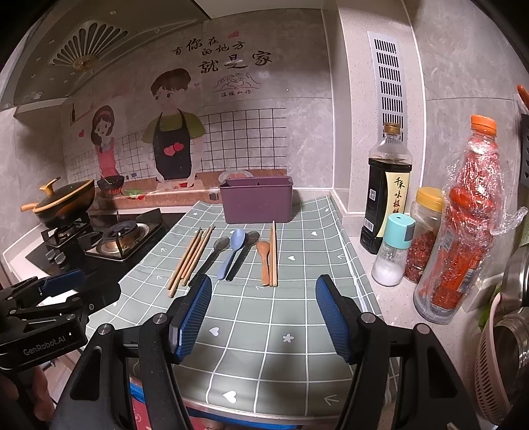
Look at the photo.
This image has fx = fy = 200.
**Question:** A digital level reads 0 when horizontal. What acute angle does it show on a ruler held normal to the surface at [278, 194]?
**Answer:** 1 deg.

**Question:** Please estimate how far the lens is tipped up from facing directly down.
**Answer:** 67 deg.

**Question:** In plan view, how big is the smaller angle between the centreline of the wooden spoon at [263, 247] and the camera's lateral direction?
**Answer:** 89 deg.

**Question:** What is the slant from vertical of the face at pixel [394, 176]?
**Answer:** 1 deg.

